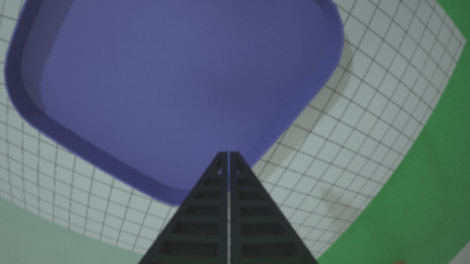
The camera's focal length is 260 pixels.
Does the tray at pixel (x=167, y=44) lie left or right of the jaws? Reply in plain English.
In the photo, the tray at pixel (x=167, y=44) is found to the left of the gripper.
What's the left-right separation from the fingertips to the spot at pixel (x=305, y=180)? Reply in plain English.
The side-to-side move that centers the gripper on the spot at pixel (x=305, y=180) is 0.104 m to the right.
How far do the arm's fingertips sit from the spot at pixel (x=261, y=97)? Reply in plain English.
The distance from the fingertips to the spot at pixel (x=261, y=97) is 0.141 m.
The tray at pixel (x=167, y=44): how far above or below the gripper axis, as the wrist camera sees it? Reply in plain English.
In the wrist camera image, the vertical offset of the tray at pixel (x=167, y=44) from the gripper's pointing line is 0.037 m up.
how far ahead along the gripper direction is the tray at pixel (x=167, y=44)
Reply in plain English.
The gripper's remaining advance to be level with the tray at pixel (x=167, y=44) is 0.128 m.
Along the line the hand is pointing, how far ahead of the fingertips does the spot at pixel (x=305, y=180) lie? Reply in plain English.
The forward offset of the spot at pixel (x=305, y=180) from the gripper's fingertips along the gripper's axis is 0.143 m.
